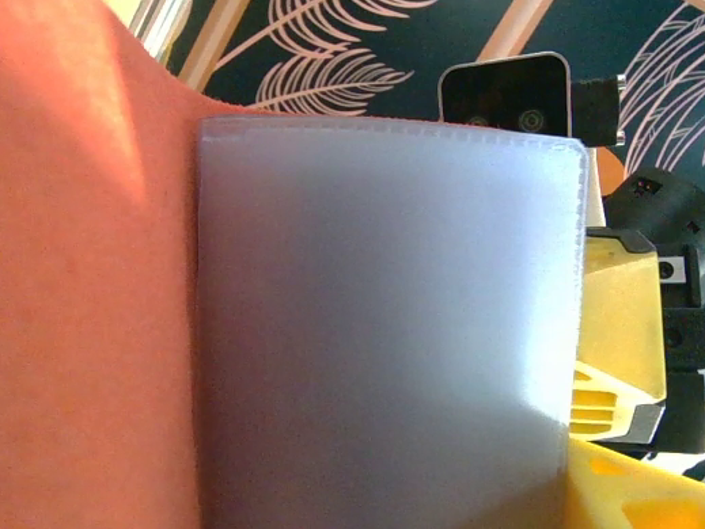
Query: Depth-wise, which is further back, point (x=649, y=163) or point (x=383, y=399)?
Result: Point (x=649, y=163)
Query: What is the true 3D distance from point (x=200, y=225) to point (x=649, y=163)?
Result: 72.8 centimetres
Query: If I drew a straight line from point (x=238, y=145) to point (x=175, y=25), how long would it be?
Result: 79.9 centimetres
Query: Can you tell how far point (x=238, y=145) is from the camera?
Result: 6.7 centimetres
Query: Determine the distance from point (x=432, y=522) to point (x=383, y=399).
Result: 1.8 centimetres
